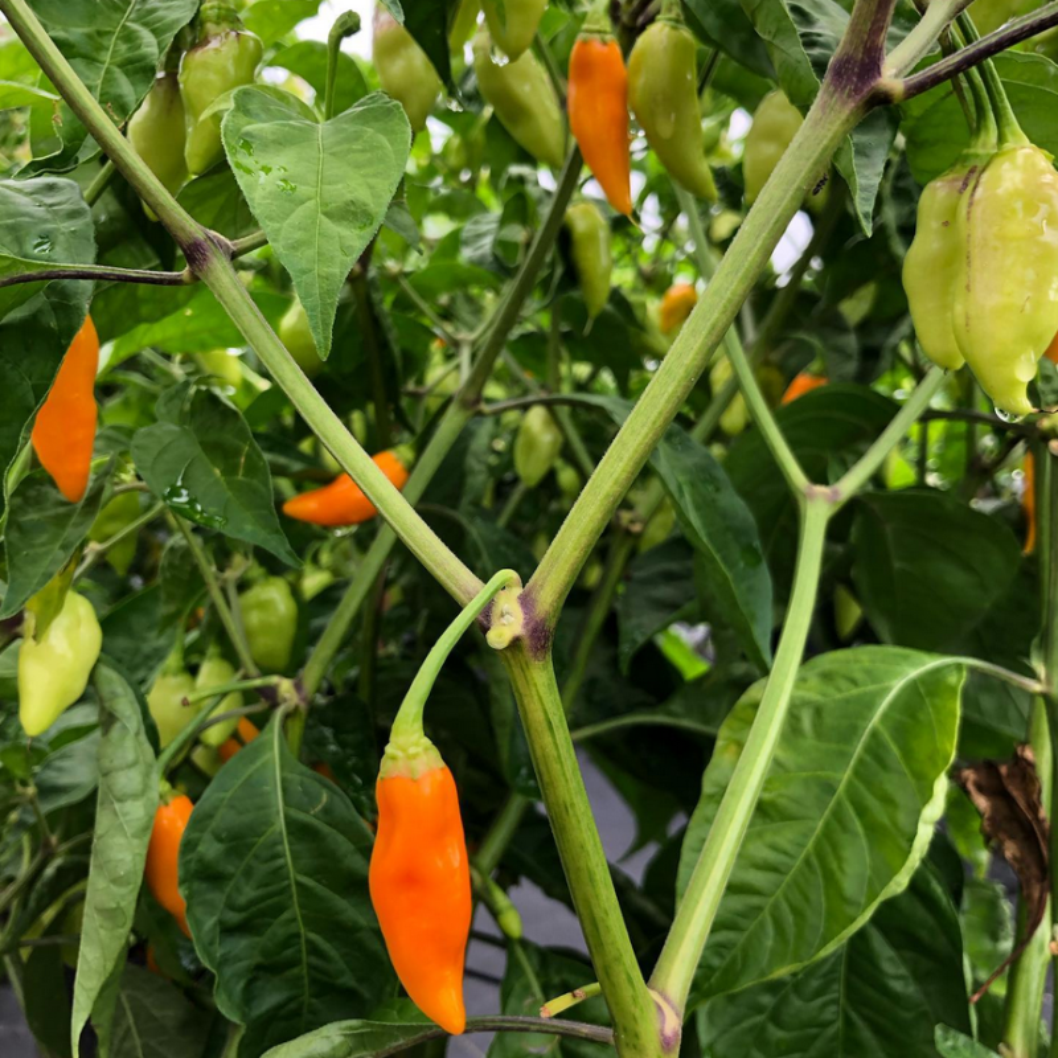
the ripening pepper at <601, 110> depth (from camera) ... 48.0 cm
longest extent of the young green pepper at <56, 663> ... 4.4 cm
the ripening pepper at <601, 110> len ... 6.1 cm
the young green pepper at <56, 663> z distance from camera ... 45.2 cm
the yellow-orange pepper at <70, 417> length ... 5.1 cm
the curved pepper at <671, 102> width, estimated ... 2.0 cm
